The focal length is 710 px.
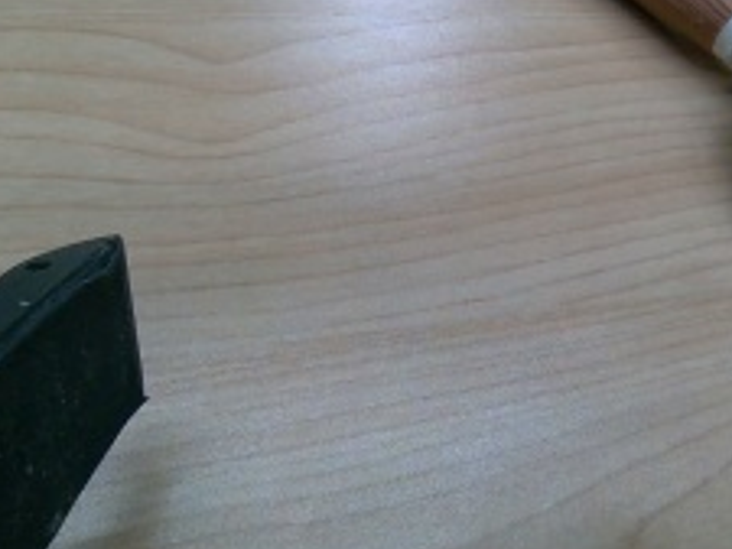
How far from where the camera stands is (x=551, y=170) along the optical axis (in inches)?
5.97

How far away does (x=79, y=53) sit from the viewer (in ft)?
0.513

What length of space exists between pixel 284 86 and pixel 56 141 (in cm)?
4.8

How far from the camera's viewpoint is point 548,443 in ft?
0.383

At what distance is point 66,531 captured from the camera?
0.103m

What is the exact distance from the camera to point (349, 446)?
0.372 feet

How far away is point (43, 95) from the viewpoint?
0.148 metres

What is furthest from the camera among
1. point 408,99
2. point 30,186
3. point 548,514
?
point 408,99

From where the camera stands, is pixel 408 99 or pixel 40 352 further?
pixel 408 99

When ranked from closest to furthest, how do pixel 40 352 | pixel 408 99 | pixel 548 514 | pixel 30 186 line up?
pixel 40 352 → pixel 548 514 → pixel 30 186 → pixel 408 99

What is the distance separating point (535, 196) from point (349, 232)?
0.041m

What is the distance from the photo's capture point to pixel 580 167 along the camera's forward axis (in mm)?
153

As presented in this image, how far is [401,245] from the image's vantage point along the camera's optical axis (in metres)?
0.136

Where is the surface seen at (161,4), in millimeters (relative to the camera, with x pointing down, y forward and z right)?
(-64, 168, -48)

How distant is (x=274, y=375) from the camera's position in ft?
0.391

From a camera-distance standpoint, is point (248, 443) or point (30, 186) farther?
point (30, 186)

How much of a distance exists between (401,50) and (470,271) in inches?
2.53

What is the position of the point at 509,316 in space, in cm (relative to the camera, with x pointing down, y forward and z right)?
(0.8, 13.0, 2.7)

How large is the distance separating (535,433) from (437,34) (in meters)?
0.104

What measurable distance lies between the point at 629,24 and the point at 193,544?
0.165 m

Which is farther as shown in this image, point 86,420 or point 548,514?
point 548,514

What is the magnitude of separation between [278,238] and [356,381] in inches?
1.27

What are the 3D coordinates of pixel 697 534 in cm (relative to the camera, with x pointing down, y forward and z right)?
(4.2, 11.0, 5.3)
